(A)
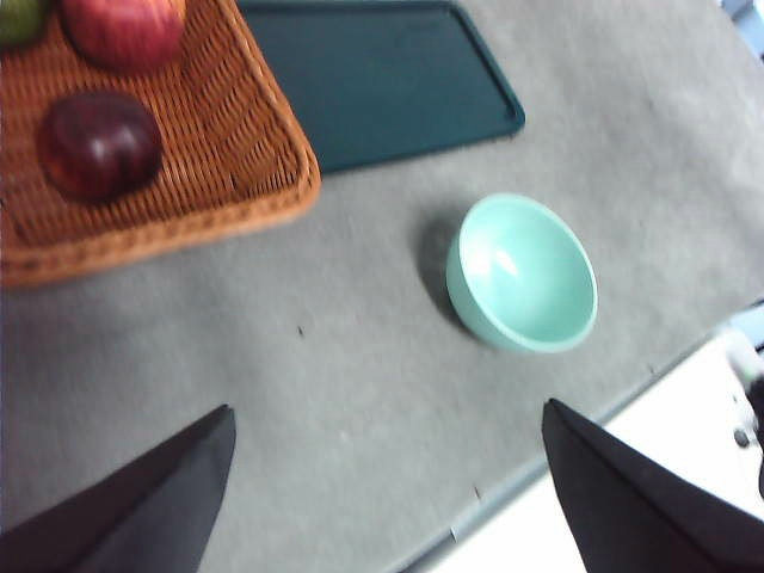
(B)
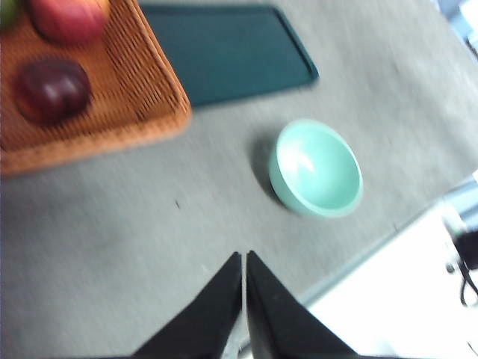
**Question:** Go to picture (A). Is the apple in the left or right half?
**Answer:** Left

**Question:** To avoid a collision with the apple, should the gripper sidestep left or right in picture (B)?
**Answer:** Right

